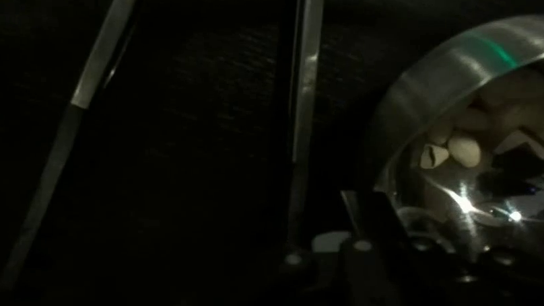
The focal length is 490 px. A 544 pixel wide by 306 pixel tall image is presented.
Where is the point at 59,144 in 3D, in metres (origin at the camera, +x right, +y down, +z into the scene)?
(-0.101, -0.004, 0.234)

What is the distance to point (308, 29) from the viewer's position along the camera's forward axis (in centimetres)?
23.1

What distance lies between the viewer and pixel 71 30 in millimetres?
223

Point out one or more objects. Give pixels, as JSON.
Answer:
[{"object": "bowl", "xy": [542, 126]}]

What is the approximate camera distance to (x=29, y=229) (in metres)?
0.243

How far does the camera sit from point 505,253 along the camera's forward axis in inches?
4.73

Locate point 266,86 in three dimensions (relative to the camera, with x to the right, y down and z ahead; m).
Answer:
(-0.003, -0.031, 0.236)

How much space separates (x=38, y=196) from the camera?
24.0 centimetres

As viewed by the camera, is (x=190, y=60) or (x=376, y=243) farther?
(x=190, y=60)

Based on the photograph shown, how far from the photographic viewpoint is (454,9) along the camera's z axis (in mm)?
237

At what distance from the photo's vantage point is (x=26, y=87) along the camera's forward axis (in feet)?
0.744

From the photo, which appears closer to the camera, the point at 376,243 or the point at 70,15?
the point at 376,243

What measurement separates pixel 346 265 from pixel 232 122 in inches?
5.29

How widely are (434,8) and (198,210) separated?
150mm

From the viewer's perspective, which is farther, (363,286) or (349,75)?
(349,75)

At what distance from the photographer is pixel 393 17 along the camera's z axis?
9.26 inches

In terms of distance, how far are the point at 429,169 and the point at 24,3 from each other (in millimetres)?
191
